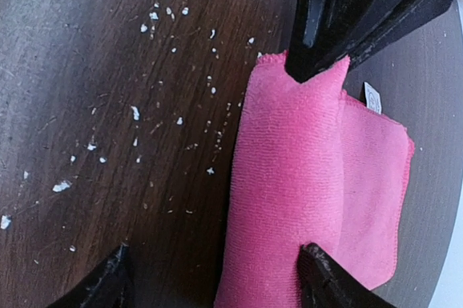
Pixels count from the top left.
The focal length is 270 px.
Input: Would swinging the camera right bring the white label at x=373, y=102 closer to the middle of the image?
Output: yes
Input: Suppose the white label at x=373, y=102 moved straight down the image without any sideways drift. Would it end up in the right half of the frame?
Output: yes
